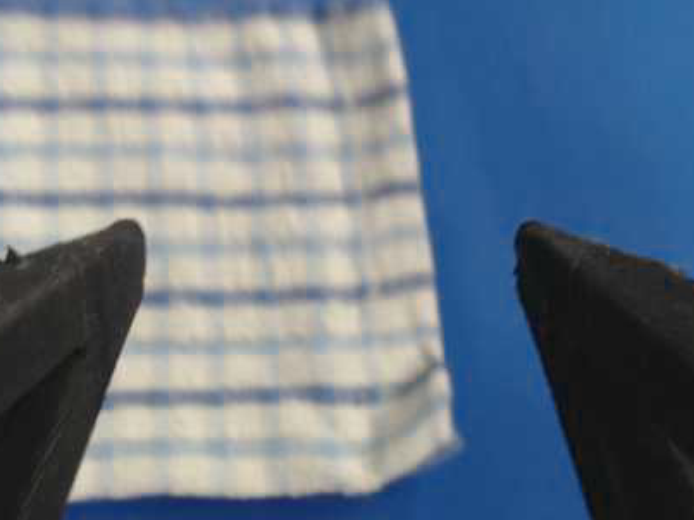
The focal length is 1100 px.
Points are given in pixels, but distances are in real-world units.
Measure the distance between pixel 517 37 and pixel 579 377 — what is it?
20.6 cm

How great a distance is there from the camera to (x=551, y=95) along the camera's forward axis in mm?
325

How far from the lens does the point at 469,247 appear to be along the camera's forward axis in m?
0.30

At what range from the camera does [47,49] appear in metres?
0.30

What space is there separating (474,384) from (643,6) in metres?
0.14

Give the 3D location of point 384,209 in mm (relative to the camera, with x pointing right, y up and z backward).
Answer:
(10, 14, -301)

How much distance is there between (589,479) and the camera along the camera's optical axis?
0.14 meters

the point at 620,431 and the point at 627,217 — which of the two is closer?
the point at 620,431

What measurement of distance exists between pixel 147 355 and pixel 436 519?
8.3 centimetres

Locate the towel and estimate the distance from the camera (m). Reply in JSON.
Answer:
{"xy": [128, 147], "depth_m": 0.297}

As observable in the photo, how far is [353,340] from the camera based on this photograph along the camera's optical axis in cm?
28.7

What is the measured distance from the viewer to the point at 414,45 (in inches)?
12.73

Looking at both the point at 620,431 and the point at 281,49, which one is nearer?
the point at 620,431

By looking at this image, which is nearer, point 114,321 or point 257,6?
point 114,321

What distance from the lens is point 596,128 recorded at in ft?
1.06

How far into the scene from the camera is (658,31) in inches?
13.38

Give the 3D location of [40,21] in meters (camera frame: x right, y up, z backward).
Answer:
(-0.087, 0.068, -0.306)

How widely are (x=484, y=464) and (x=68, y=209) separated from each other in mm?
127
